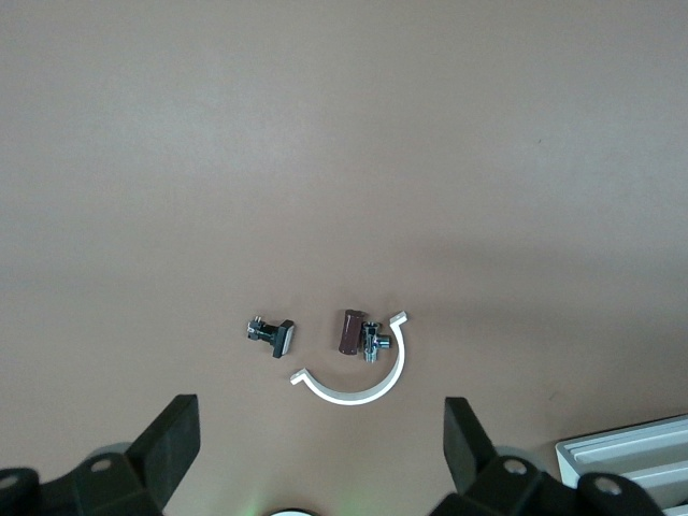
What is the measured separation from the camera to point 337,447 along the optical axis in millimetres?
667

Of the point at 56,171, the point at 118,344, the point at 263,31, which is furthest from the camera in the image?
the point at 118,344

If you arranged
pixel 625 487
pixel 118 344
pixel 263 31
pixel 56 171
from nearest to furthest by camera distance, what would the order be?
pixel 625 487 < pixel 263 31 < pixel 56 171 < pixel 118 344

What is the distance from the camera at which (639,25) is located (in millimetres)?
543

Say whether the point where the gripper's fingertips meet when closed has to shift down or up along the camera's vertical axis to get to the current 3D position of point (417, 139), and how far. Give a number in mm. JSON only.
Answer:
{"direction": "up", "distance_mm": 233}

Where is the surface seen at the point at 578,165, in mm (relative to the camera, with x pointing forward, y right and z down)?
(578, 323, -136)

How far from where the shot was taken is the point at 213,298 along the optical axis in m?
0.62

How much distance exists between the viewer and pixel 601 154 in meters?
0.57

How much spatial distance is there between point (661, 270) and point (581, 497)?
2.138 ft

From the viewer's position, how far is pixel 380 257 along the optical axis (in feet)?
1.99

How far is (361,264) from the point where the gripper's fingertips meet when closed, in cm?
45.1

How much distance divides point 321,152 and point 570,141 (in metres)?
0.34

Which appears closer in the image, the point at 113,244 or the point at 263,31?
the point at 263,31

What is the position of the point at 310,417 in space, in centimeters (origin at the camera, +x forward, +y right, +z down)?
(65.8, -5.9, 24.5)

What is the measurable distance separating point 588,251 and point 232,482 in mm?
663

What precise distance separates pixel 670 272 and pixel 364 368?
0.47 meters

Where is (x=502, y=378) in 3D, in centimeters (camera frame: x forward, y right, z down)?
(64.0, 23.9, 17.9)

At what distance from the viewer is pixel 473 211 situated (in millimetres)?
593

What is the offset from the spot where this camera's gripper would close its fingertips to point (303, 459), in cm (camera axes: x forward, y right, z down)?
(50.8, -6.1, 25.7)

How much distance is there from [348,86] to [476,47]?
178 millimetres

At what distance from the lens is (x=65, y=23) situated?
0.56 metres

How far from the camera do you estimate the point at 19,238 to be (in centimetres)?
61.1

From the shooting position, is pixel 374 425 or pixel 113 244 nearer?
pixel 113 244

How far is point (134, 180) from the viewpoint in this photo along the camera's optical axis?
593 millimetres

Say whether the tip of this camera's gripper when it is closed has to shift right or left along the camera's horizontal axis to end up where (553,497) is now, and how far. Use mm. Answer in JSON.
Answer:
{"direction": "right", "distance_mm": 60}

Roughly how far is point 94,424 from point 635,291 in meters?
0.86

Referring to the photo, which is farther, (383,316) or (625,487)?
(383,316)
